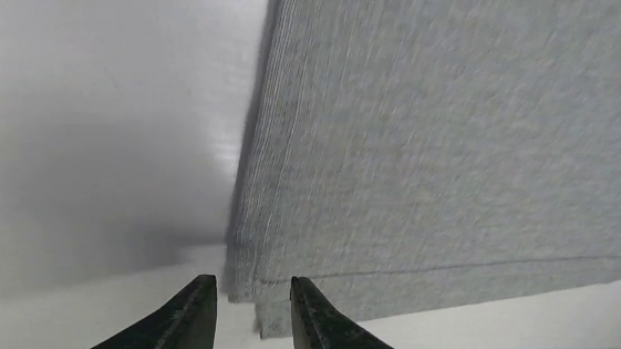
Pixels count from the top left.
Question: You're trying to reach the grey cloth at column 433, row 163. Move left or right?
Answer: right

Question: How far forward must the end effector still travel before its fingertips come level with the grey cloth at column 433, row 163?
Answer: around 5.8 centimetres

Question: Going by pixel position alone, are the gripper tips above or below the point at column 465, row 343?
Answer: above

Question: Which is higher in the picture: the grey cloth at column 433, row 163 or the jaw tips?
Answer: the grey cloth at column 433, row 163

